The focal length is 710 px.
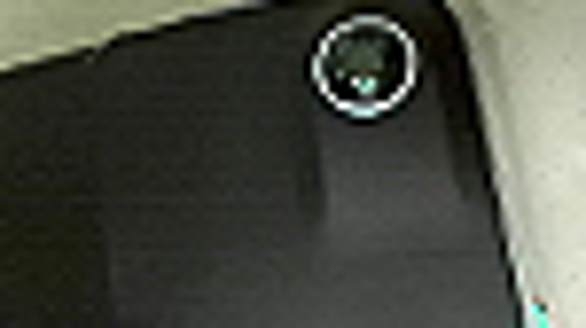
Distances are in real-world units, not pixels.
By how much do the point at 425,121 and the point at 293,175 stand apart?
0.076 metres

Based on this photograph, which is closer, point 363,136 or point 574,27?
point 363,136

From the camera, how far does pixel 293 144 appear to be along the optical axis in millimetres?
404

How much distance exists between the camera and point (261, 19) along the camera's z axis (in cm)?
40.8

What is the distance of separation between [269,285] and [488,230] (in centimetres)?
11.9

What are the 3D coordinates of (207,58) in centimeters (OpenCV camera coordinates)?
(-5.1, -6.3, 41.6)

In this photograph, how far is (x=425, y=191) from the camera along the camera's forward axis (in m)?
0.392

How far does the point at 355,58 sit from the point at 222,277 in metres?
0.144

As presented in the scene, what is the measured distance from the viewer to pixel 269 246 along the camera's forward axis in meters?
0.404

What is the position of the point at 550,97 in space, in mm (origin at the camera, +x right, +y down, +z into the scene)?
(214, -56, 644)

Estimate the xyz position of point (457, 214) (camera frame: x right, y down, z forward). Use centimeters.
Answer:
(8.4, 2.7, 38.9)

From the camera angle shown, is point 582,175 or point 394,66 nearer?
point 394,66

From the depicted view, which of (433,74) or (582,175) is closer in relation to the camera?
(433,74)

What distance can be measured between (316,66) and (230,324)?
154 mm

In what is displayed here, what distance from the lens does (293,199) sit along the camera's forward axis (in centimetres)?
40.3

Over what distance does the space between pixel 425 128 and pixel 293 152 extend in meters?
0.071

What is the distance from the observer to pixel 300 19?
402 mm

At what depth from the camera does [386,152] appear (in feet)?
1.295

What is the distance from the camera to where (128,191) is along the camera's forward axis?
422 millimetres

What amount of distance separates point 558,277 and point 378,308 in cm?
30.6

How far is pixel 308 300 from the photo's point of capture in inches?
15.73
